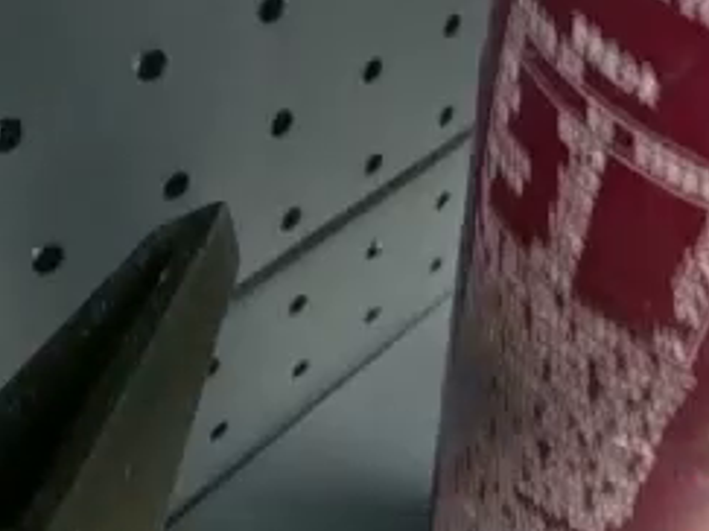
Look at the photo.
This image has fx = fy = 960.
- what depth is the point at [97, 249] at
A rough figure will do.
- The point at [97, 249] has a depth from the camera of 0.17 meters.
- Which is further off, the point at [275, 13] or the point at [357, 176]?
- Comparing the point at [357, 176] and the point at [275, 13], the more distant object is the point at [357, 176].
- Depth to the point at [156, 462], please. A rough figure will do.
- Looking through the camera, the point at [156, 462] is about 0.10 meters away.
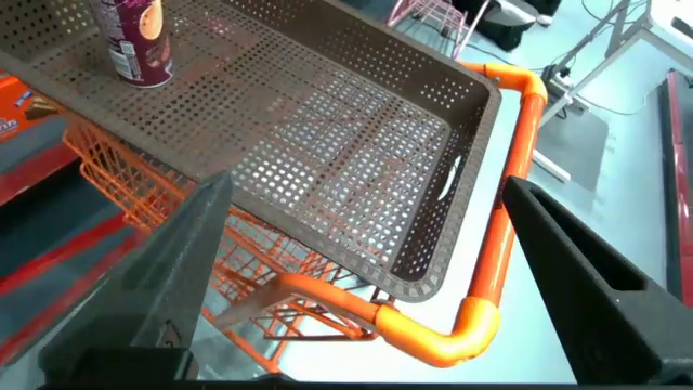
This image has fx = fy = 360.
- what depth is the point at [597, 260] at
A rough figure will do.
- The point at [597, 260] has a depth from the camera of 0.09 meters.
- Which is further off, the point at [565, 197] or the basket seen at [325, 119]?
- Comparing the basket seen at [325, 119] and the point at [565, 197], the more distant object is the point at [565, 197].
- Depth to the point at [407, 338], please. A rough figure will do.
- Looking through the camera, the point at [407, 338] is about 0.28 meters away.
